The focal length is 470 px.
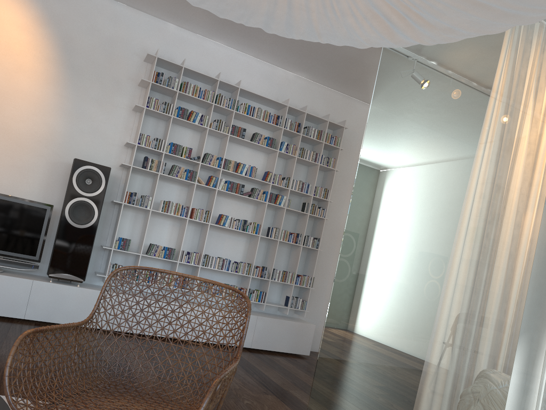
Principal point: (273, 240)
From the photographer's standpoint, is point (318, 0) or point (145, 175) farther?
point (145, 175)

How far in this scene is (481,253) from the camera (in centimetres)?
173

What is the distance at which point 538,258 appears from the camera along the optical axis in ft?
4.99

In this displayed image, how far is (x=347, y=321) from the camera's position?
2.39m

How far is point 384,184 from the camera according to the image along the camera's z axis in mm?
2350

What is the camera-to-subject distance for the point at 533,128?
164cm

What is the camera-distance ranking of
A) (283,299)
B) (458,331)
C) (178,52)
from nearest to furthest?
1. (458,331)
2. (178,52)
3. (283,299)

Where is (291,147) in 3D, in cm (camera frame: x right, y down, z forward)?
(18, -92, 465)

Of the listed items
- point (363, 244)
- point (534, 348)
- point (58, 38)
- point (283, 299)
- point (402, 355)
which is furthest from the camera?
point (283, 299)

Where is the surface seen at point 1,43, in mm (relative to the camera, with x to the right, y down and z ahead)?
(-2176, -1579, 3783)

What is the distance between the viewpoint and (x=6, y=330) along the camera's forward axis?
3273 millimetres

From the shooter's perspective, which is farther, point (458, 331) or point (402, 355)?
point (402, 355)

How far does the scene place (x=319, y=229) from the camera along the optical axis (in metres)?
4.88

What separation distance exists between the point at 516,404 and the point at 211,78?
3.69 meters

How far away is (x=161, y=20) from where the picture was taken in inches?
169

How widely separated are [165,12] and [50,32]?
0.97 metres

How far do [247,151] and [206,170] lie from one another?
0.47 m

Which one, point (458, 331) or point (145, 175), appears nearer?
point (458, 331)

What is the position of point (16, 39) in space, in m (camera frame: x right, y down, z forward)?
(-2.08, -1.63, 3.82)

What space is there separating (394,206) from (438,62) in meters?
0.69

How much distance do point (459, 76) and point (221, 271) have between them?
10.1 feet

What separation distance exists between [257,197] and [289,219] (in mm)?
536

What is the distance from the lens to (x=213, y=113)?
4523 mm
